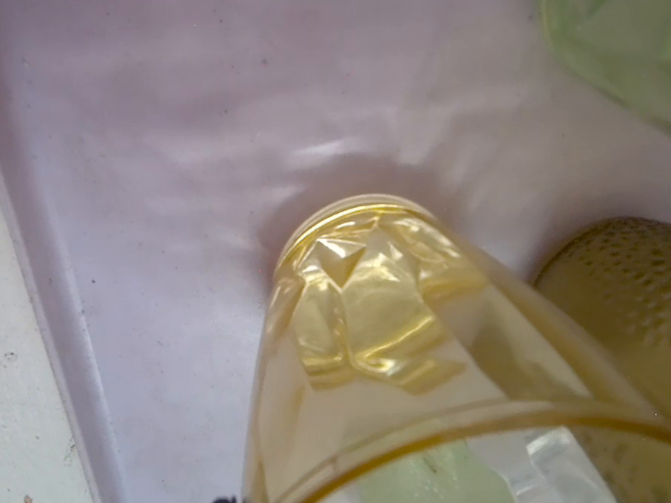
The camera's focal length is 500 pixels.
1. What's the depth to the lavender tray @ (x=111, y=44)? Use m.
0.120 m.
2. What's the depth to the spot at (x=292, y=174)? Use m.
0.146 m.
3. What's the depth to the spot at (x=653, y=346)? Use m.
0.127 m.
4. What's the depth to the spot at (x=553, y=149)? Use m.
0.159 m.
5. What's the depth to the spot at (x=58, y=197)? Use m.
0.133 m.
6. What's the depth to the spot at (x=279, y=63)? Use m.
0.132 m.
